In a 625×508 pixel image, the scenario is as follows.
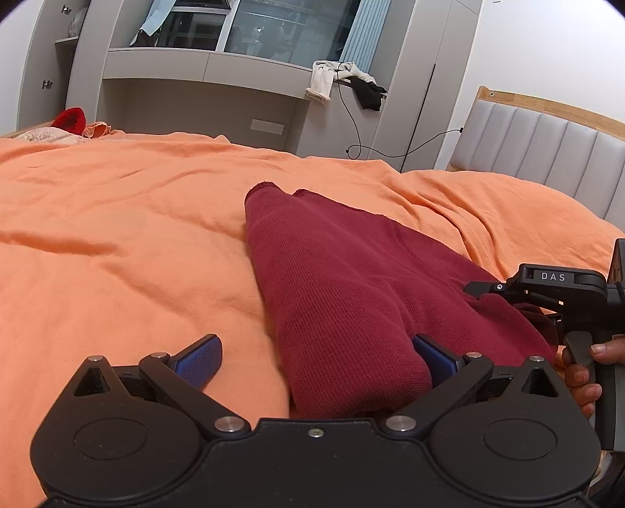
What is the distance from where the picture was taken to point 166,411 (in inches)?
2.46

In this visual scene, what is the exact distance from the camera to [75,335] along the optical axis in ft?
0.33

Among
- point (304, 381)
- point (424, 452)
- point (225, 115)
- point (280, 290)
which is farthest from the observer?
point (225, 115)

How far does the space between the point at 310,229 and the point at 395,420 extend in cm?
17.4

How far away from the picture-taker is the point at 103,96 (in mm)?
1217

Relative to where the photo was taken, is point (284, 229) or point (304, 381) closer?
point (304, 381)

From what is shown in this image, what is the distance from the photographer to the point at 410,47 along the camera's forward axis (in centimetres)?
146.3

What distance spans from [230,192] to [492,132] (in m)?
1.43

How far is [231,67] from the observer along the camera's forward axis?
4.347 feet

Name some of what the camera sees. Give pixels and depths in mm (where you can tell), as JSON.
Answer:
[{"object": "dark red knit garment", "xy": [336, 289], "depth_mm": 155}, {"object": "window shelf", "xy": [203, 70]}, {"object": "orange bedsheet", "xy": [117, 242], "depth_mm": 190}, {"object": "grey padded headboard", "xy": [547, 149], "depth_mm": 894}]

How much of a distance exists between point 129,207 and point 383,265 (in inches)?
10.39

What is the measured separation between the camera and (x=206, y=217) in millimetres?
295

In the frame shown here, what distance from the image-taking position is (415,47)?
1.47 metres

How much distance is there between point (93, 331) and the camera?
0.366ft

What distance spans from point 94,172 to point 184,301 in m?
0.33

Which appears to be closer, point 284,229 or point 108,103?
point 284,229

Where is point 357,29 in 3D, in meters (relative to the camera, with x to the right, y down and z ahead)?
(0.268, -1.908, 1.666)

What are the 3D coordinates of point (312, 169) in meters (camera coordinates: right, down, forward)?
(-0.022, -0.222, 0.583)
